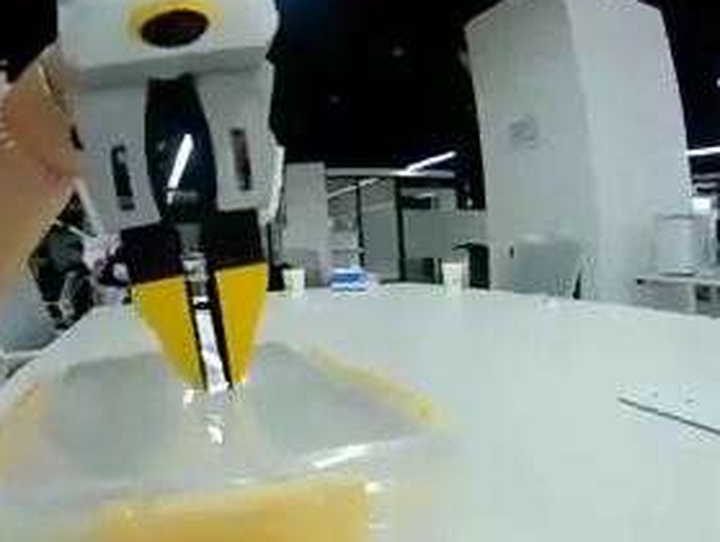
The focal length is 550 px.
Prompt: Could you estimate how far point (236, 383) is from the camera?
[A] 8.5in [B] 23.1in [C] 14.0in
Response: [A]

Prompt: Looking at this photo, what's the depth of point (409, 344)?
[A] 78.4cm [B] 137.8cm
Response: [A]

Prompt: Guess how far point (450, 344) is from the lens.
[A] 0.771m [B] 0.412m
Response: [A]

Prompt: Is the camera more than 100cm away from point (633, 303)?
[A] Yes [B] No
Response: [A]

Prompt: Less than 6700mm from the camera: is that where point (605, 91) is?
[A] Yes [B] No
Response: [A]

